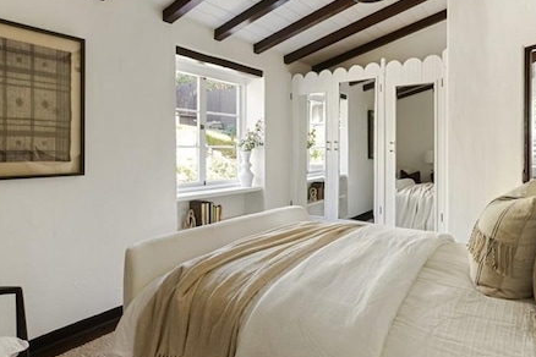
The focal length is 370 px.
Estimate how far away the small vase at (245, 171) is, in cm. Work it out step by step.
Edges: (246, 150), (246, 187)
Physical size ≈ 40.5 cm
Size in pixels = 187 - 150 = 37 px
Distance = focal length * physical size / size in pixels = 370 * 40.5 / 37 = 405.0 cm
